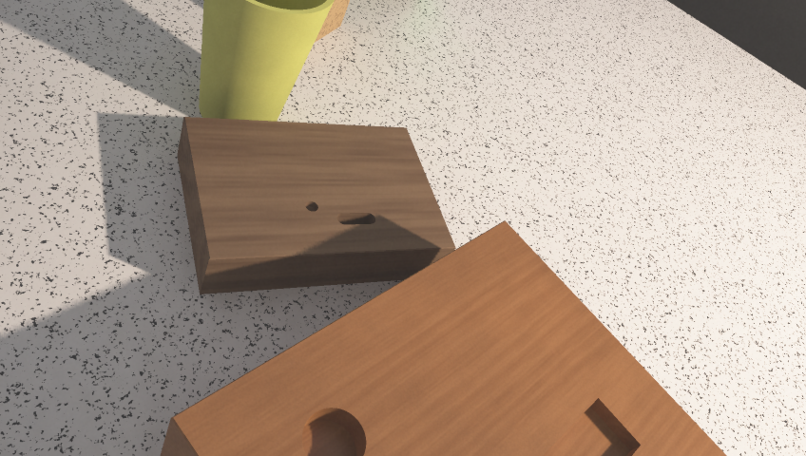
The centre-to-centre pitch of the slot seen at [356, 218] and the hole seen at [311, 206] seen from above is 24 mm.
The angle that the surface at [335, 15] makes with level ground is 90°.
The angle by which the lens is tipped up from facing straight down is 44°.
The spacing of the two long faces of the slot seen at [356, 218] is 8 mm.
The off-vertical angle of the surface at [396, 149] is 90°.
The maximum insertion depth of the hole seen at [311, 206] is 4 mm.
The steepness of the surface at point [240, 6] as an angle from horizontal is 84°.
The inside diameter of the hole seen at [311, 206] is 7 mm.
